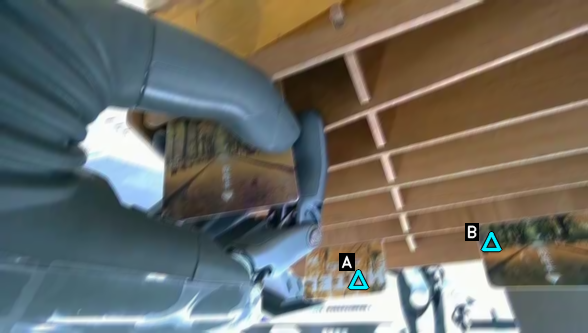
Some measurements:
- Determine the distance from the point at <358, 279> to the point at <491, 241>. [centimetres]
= 8.2
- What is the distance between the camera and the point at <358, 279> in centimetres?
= 18.9
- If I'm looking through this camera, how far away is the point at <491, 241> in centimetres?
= 17.5
